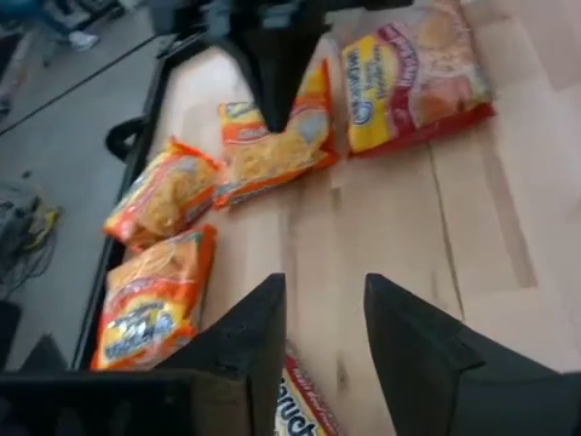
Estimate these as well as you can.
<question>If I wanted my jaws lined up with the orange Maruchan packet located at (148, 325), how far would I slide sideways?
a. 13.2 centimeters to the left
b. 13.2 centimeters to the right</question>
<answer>a.</answer>
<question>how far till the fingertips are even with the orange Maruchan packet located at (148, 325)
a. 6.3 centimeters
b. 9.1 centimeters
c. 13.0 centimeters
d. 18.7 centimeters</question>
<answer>d.</answer>
